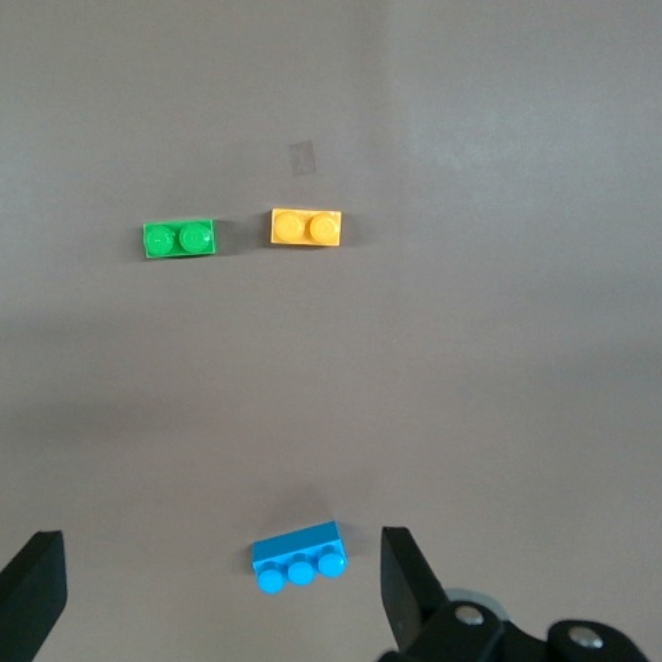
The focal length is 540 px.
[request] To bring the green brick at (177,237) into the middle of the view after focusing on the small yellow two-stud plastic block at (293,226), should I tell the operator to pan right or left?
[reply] left
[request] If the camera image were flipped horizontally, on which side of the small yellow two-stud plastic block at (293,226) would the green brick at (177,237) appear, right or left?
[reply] right
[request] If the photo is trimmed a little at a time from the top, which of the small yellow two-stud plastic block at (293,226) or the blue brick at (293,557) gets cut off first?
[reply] the small yellow two-stud plastic block
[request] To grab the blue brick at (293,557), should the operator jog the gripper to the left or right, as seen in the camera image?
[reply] right
